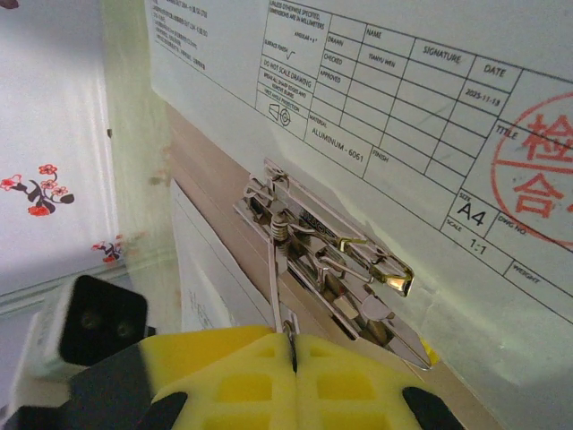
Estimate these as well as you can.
Q: At what distance from the camera does the surface at <252, 92> appear?
A: About 12.7 centimetres.
Q: the camera and the folder clip at <331, 242> more than 4 centimetres apart?
A: Yes.
Q: Any idea how far the folder clip at <331, 242> is from the surface at <72, 194>?
A: About 52.4 centimetres.
Q: Work out how far the surface at <149, 16> is from the surface at <373, 355>.
A: About 21.7 centimetres.
Q: Which is nearer to us in this shot, the surface at <176, 168> or the surface at <72, 194>?
A: The surface at <176, 168>.
